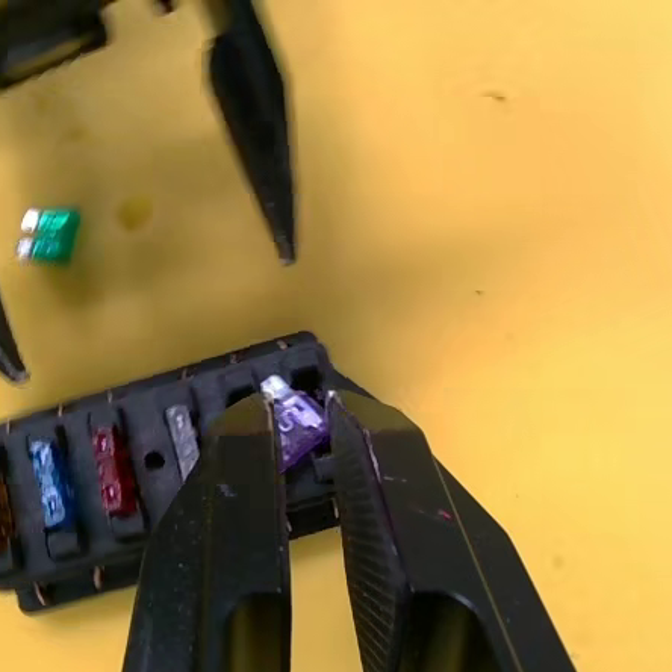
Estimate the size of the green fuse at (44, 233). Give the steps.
Real size ≈ 1.6 cm
Opposite edges: (23, 231), (74, 237)
Size in the image = √((74 − 23)² + (237 − 231)²) = 51 px
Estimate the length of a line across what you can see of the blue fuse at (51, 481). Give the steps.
Real size ≈ 2.0 cm
Opposite edges: (43, 440), (62, 529)
Size in the image = √((62 − 43)² + (529 − 440)²) = 91 px
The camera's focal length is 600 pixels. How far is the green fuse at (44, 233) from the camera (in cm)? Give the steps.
Distance = focal length × real size / size in the image = 600 × 1.6 / 51 = 18.8 cm
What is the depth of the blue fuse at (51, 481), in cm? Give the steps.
Distance = focal length × real size / size in the image = 600 × 2.0 / 91 = 13.2 cm
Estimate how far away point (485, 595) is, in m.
0.06
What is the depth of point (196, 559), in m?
0.06
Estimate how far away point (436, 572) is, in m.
0.06
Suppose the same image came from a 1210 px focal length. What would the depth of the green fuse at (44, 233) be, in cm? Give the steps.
Distance = focal length × real size / size in the image = 1210 × 1.6 / 51 = 38.0 cm
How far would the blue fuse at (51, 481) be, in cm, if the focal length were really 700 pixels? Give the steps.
Distance = focal length × real size / size in the image = 700 × 2.0 / 91 = 15.4 cm
